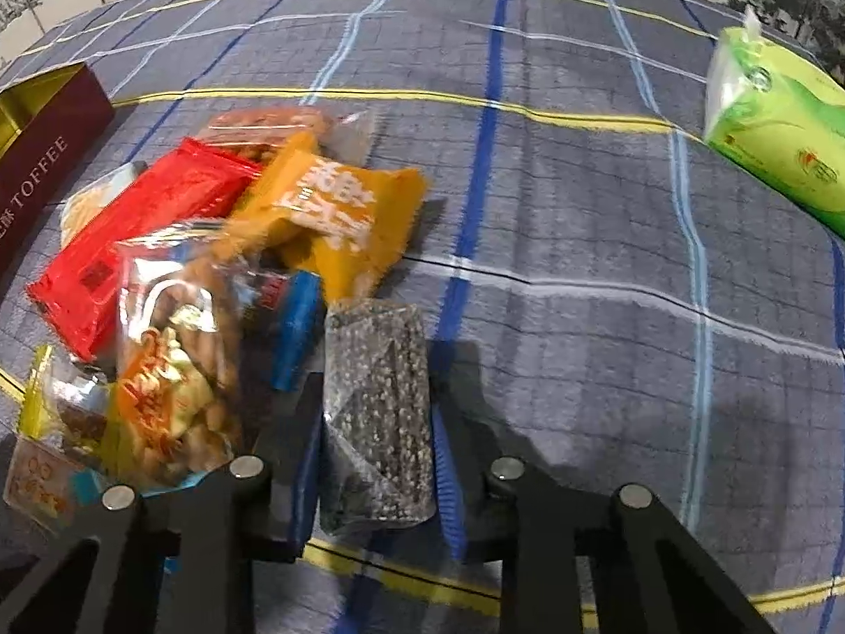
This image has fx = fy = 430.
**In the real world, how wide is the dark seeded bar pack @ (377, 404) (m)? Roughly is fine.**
I'd say 0.03 m.

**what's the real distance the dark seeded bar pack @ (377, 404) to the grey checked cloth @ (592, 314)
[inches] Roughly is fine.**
Just about 3 in.

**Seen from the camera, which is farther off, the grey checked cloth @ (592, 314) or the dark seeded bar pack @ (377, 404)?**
The grey checked cloth is further.

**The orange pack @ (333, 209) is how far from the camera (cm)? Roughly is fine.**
Its depth is about 14 cm.

